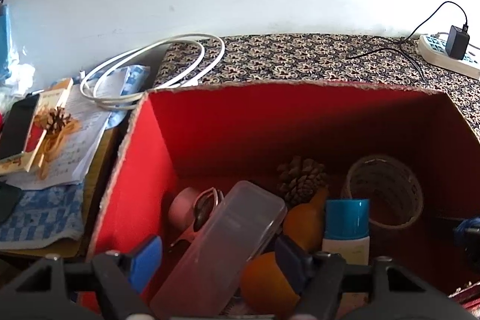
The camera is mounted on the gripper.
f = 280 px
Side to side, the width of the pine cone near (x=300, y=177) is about 5.1 centimetres.
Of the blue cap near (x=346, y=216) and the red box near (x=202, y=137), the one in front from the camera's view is the blue cap.
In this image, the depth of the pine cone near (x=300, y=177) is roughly 25.4 centimetres.
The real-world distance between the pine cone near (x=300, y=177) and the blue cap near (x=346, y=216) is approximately 6.9 centimetres.
